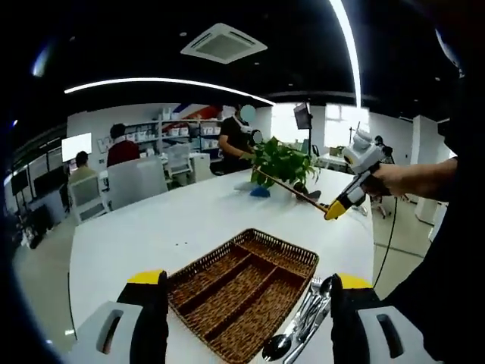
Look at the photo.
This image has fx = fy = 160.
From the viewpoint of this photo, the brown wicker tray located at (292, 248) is 44.4cm away.
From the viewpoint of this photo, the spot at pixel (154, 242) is 49.4cm away.
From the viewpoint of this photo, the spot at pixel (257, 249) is 49.4cm away.
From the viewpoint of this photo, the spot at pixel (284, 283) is 36.2cm away.
